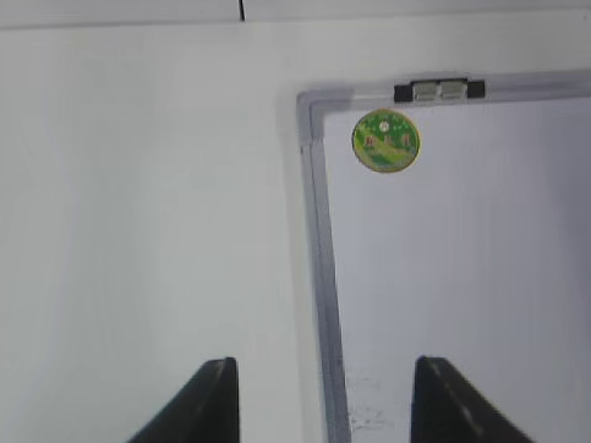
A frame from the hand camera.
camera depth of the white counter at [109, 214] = 45.9 centimeters.
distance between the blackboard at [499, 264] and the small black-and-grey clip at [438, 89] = 14.9 centimeters.
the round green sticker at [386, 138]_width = 5.4 centimeters.
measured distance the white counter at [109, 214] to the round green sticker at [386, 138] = 22.2 centimeters.
